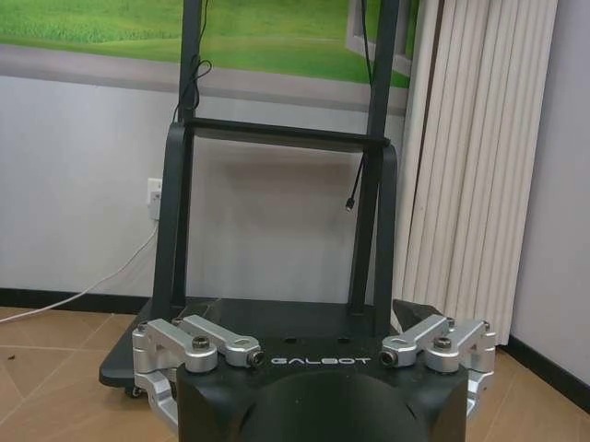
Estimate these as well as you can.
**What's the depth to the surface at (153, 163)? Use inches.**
42.5

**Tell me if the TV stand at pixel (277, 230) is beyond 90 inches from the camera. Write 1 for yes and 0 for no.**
0

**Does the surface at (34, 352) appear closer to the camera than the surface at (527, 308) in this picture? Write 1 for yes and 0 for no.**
1

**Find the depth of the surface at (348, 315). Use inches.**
41.9

